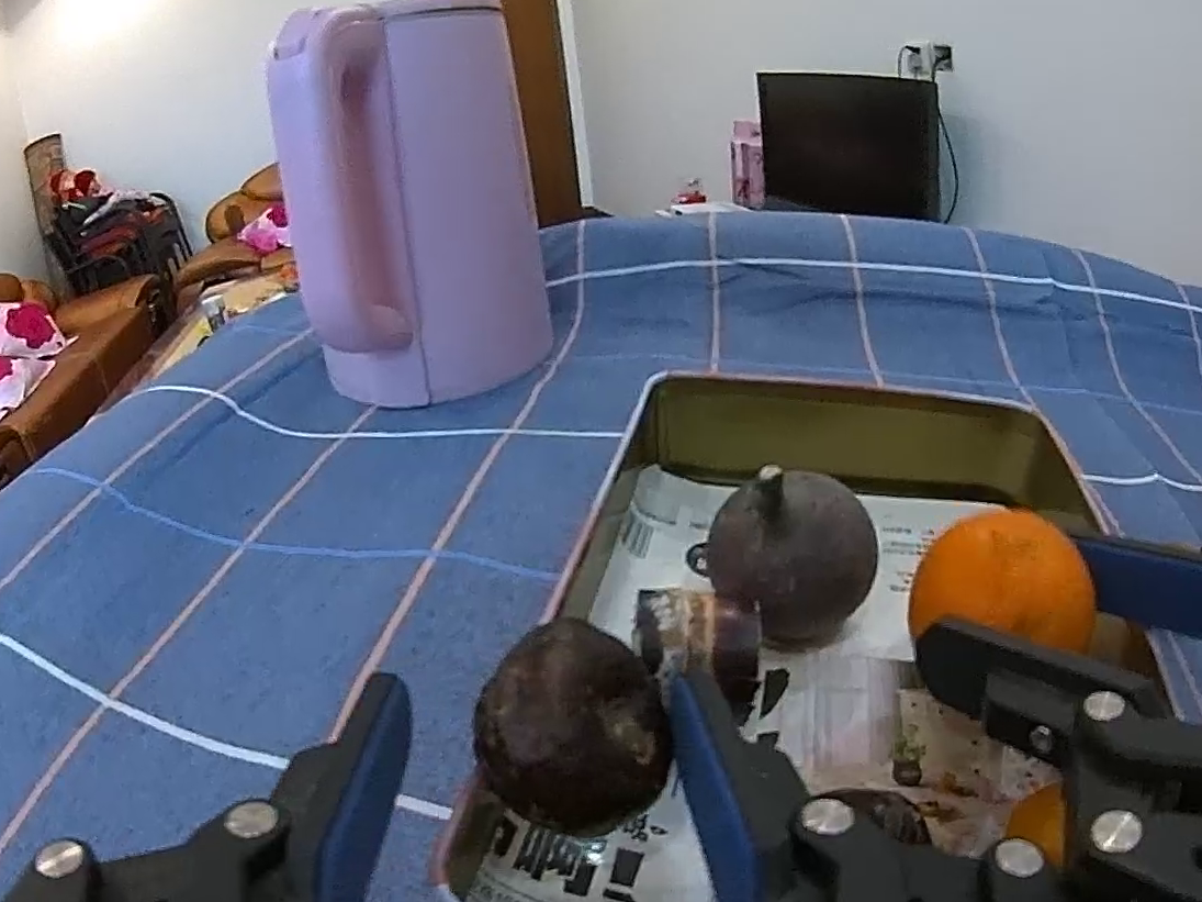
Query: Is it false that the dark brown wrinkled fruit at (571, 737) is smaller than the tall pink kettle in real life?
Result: no
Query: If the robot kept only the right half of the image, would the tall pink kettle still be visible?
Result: no
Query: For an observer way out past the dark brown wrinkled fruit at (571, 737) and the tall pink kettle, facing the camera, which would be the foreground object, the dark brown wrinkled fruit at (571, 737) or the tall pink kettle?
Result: the tall pink kettle
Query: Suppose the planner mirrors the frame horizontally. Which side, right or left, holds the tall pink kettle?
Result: right
